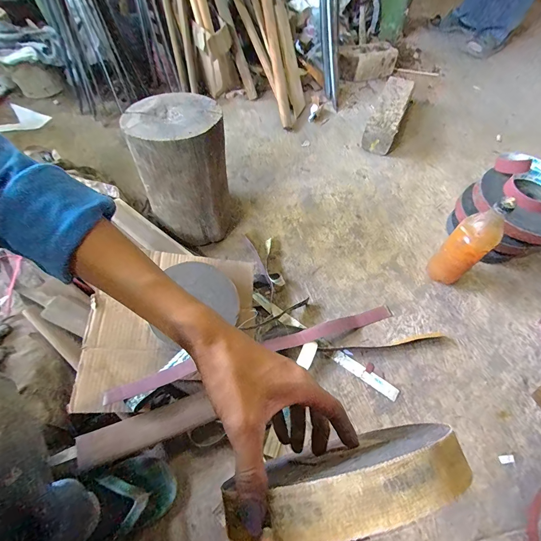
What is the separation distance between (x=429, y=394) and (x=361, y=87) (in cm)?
119.5

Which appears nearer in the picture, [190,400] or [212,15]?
[190,400]

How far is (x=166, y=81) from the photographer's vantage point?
4.078 feet

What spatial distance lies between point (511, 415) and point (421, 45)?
5.335ft

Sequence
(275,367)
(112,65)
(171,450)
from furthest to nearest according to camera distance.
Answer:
(112,65), (171,450), (275,367)

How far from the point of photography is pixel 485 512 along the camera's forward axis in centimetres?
55.6

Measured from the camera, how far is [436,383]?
0.670 metres

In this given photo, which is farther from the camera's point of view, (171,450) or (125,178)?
(125,178)

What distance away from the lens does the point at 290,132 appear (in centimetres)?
109.2

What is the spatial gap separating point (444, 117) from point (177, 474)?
4.742ft

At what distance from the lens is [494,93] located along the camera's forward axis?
1318 millimetres

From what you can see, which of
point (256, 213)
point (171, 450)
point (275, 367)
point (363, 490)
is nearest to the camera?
point (363, 490)

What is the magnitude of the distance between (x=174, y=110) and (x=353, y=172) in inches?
23.08

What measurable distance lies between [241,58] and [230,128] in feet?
0.973

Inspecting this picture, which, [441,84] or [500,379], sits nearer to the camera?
[500,379]

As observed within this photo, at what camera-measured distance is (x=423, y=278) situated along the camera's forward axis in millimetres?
801

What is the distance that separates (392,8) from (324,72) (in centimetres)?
53.3

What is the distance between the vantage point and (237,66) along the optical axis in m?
1.171

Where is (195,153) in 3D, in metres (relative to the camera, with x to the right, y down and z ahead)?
(-0.156, -0.243, 0.632)

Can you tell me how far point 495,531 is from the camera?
21.27 inches

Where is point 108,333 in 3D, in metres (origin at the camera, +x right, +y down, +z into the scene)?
(-0.321, 0.125, 0.605)

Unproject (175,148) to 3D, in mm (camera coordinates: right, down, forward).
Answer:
(-190, -243, 609)

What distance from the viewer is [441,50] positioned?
147.0 centimetres
